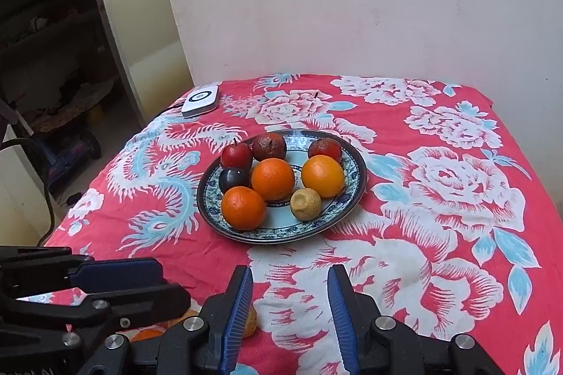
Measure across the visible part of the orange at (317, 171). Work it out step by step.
Real size ≈ 3.5 cm
Endpoints: (305, 163), (342, 188)
Size in the image = √((342 - 305)² + (188 - 163)²) = 45 px
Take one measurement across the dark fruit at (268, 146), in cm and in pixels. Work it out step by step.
Real size ≈ 3.1 cm
Endpoints: (252, 148), (285, 145)
Size in the image = √((285 - 252)² + (148 - 145)²) = 33 px
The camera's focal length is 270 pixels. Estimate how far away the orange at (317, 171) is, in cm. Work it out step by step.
Distance = focal length × real size / size in the image = 270 × 3.5 / 45 = 21.0 cm
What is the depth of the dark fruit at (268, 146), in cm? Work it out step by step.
Distance = focal length × real size / size in the image = 270 × 3.1 / 33 = 25.4 cm
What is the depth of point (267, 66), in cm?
45.2
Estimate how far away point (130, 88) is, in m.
1.24
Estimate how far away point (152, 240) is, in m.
0.22
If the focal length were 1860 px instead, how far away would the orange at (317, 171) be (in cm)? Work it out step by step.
Distance = focal length × real size / size in the image = 1860 × 3.5 / 45 = 144.7 cm
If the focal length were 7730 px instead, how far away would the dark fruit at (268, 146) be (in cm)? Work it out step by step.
Distance = focal length × real size / size in the image = 7730 × 3.1 / 33 = 726.2 cm
